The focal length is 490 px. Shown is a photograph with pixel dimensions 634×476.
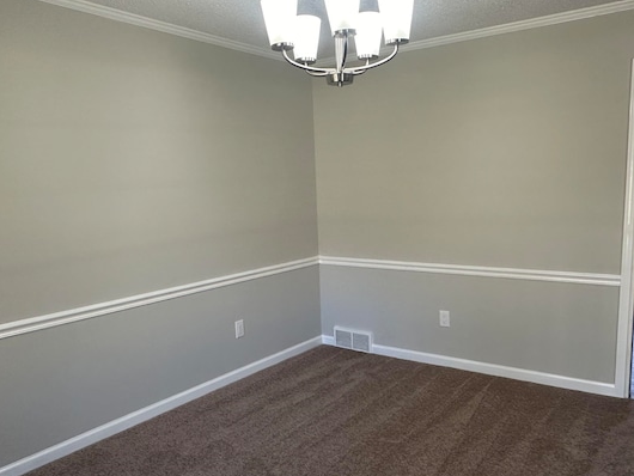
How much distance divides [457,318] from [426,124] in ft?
4.69

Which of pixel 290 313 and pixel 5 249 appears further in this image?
pixel 290 313

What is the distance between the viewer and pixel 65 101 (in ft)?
8.39

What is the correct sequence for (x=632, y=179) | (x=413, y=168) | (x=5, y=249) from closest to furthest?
(x=5, y=249) → (x=632, y=179) → (x=413, y=168)

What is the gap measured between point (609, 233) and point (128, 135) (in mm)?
2904

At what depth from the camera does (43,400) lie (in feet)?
8.36

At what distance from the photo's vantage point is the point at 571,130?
9.76 ft

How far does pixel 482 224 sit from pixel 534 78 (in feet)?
3.25

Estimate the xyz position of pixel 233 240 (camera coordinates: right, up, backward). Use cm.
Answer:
(-58, -2, -346)

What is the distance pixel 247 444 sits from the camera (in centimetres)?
268

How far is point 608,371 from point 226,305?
99.7 inches

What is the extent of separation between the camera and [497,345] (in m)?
3.40

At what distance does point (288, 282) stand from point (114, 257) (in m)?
1.46

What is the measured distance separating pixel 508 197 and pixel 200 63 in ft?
7.21

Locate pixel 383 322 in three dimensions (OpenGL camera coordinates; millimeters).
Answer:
(535, -678, -3909)

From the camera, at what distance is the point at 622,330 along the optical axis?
2929 mm

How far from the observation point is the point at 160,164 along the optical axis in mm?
2998

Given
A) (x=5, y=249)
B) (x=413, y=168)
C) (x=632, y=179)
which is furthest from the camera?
(x=413, y=168)

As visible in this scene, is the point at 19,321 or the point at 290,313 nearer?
the point at 19,321

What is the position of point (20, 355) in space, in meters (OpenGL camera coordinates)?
(-1.45, -0.58, -2.46)

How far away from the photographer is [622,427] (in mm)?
2639

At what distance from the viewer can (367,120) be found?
3.77 metres
